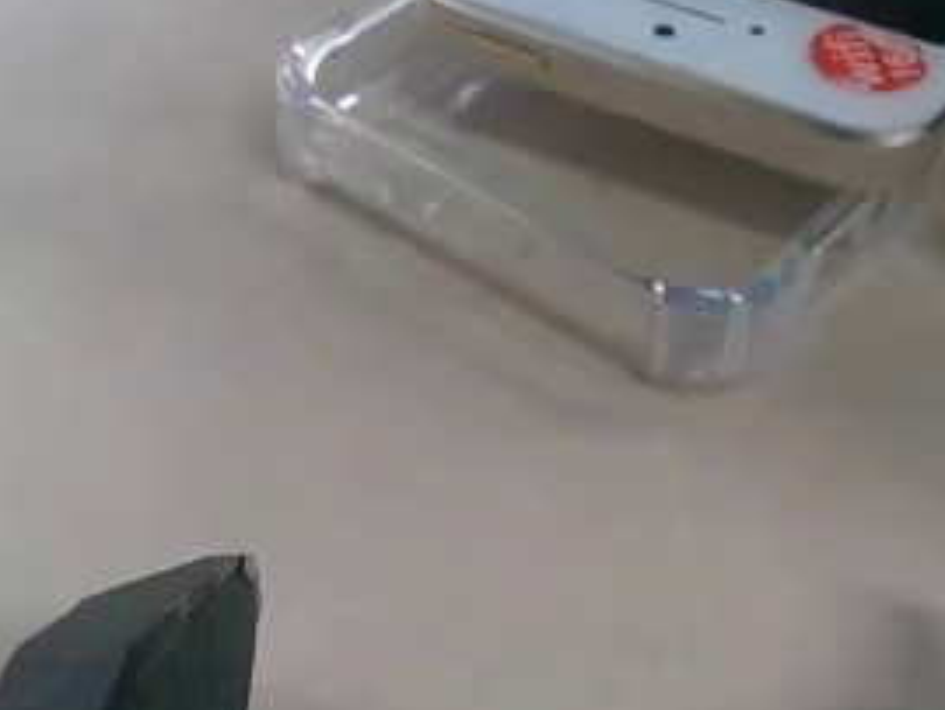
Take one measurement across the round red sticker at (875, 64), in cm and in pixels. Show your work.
Physical size: about 1.1 cm
Opposite edges: (812, 44), (925, 80)
Size in the image = sqrt((925 - 812)^2 + (80 - 44)^2) = 119 px
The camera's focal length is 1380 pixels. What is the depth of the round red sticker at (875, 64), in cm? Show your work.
Depth = focal length * physical size / size in the image = 1380 * 1.1 / 119 = 12.8 cm
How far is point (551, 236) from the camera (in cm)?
13.2
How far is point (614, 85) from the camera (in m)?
0.133
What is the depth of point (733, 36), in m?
0.131
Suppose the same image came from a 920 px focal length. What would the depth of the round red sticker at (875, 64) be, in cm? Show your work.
Depth = focal length * physical size / size in the image = 920 * 1.1 / 119 = 8.5 cm
